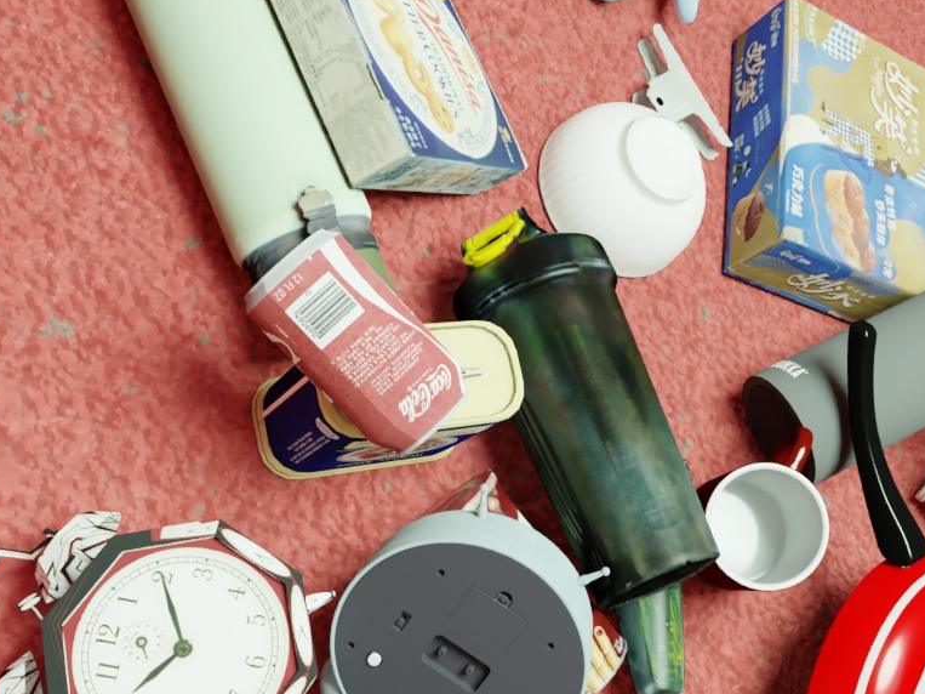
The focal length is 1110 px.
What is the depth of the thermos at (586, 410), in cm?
61.6
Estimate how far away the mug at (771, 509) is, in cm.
67.4
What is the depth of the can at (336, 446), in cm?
57.5
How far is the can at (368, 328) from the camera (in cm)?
49.2
